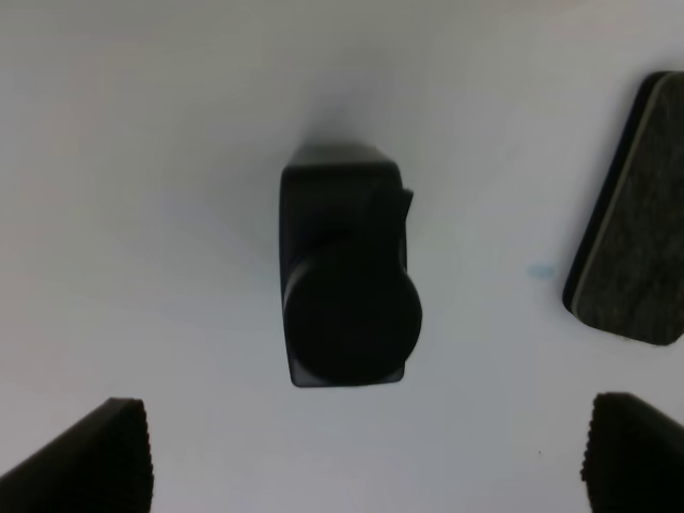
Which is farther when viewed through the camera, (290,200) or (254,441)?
(254,441)

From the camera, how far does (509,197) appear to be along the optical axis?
0.977ft

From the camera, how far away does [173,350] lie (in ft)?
1.024

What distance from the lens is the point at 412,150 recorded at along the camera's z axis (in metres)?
0.293

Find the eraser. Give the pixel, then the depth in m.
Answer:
[631,258], 0.287 m

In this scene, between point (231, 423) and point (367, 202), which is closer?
point (367, 202)

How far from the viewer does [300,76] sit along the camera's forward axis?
0.287m

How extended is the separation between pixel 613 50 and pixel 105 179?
231 millimetres

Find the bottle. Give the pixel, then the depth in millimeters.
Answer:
(344, 282), 171 millimeters

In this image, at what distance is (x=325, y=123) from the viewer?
0.291 metres

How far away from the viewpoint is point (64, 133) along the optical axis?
0.953 ft

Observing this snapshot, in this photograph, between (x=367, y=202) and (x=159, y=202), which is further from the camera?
(x=159, y=202)

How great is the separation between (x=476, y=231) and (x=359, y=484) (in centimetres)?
13.9

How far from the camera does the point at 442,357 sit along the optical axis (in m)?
0.314

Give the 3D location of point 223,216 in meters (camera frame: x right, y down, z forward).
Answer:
(-0.054, -0.017, 0.299)

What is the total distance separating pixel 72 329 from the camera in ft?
1.016

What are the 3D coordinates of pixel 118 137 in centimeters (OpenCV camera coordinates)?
(-9.9, -5.2, 29.1)

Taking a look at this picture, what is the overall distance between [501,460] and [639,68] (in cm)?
19.4

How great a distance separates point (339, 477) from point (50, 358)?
15.1 cm
